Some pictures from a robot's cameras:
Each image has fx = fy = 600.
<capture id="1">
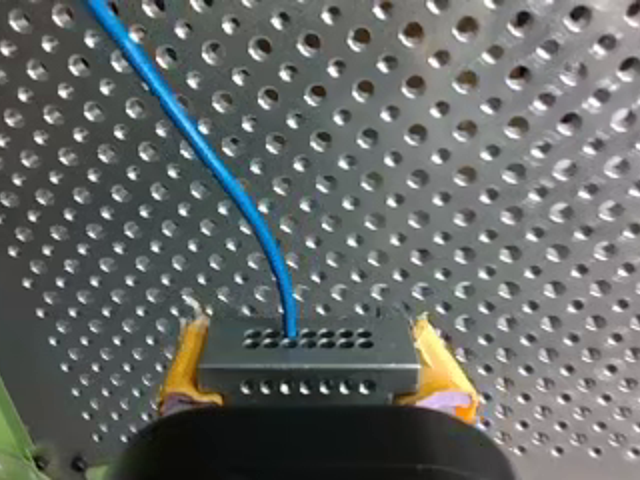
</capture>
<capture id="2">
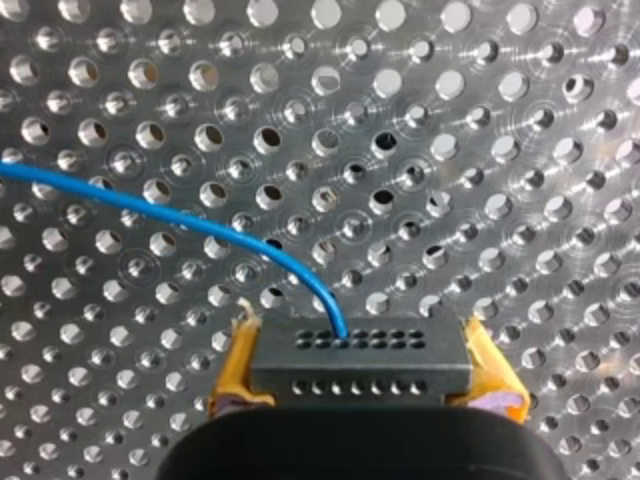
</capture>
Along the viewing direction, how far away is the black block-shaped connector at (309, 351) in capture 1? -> 112 millimetres
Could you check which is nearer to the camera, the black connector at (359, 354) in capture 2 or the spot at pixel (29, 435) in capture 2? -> the black connector at (359, 354) in capture 2
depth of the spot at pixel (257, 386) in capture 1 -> 109 millimetres
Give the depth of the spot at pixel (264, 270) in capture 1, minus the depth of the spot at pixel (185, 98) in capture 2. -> 96 millimetres
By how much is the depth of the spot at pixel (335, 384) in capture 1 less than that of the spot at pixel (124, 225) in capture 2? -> 115 millimetres
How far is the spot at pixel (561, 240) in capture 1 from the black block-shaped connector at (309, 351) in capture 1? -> 197 millimetres
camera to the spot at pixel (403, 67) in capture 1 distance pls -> 243 millimetres
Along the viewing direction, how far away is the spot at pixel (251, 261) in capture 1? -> 301 millimetres
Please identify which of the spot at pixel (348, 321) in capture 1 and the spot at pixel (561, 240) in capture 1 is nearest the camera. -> the spot at pixel (348, 321) in capture 1
